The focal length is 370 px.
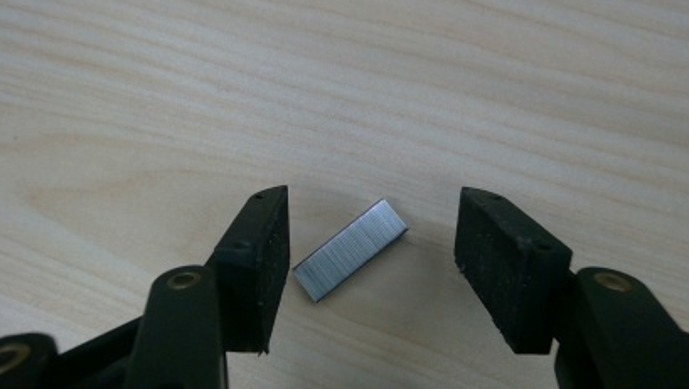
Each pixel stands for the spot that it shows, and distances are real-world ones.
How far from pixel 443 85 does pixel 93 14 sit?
0.445ft

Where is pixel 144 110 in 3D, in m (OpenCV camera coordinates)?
(-0.072, -0.030, 0.130)

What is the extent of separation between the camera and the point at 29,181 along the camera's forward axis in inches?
4.91

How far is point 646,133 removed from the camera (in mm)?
129

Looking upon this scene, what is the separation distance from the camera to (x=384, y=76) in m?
0.133

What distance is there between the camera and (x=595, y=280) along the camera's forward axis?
0.223ft

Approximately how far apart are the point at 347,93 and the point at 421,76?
0.028 m

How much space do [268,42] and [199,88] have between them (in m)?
0.031

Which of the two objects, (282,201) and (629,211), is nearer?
(282,201)

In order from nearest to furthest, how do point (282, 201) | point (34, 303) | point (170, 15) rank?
point (282, 201) < point (34, 303) < point (170, 15)

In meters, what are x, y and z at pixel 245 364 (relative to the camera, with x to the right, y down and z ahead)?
(-0.031, 0.053, 0.114)

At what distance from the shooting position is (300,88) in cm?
13.2

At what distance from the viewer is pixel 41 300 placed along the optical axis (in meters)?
0.117

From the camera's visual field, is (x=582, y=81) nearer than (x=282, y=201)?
No

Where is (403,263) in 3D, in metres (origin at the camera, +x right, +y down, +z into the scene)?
(0.019, 0.023, 0.120)

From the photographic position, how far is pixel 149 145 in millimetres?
128

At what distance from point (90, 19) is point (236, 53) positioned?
0.059 meters

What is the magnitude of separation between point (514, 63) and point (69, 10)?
17.0cm

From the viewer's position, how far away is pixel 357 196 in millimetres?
124

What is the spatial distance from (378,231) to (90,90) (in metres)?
0.116

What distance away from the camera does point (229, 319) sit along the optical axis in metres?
0.069

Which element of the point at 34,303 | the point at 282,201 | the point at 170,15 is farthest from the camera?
the point at 170,15

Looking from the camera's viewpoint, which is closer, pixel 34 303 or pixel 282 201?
pixel 282 201
